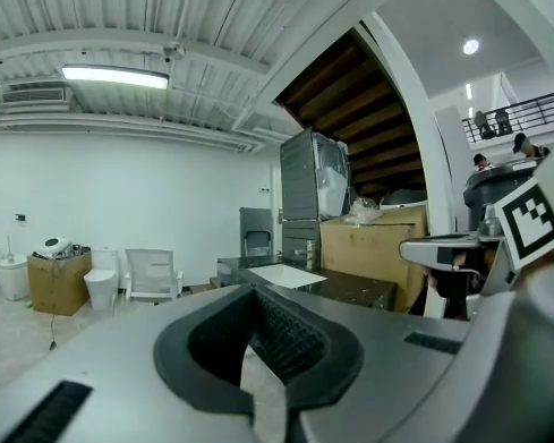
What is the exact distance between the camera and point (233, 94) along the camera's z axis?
1947mm

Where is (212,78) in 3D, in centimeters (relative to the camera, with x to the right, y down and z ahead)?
(-76.2, -177.8, 159.1)

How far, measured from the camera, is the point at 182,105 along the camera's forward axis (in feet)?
6.582

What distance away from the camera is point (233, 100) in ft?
6.762

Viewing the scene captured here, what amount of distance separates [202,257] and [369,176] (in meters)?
3.003

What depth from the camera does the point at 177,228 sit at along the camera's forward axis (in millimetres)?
2447

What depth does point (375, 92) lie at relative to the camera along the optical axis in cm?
142.5

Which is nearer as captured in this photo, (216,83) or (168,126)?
(216,83)

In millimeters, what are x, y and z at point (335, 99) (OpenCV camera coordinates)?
(747, -1420, 1707)

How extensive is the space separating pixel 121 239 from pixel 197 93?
7.715ft

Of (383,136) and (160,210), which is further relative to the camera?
(160,210)

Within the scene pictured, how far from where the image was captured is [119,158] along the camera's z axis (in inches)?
73.61

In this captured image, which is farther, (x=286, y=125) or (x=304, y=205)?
(x=286, y=125)

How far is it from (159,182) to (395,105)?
11.021ft

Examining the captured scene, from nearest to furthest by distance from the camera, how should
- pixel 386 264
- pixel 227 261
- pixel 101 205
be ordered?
pixel 386 264 → pixel 227 261 → pixel 101 205

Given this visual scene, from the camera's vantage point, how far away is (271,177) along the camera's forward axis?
3.496m

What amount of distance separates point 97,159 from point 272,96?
277.9 centimetres

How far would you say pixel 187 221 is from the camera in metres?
2.542

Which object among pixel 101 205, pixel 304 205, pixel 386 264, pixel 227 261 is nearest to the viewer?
pixel 386 264

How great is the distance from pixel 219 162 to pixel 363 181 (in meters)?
2.523

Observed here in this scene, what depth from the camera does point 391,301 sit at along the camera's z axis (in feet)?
2.230

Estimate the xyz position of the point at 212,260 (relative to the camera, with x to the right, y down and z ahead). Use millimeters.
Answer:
(-1084, 680, 2783)

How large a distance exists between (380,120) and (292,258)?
1799mm
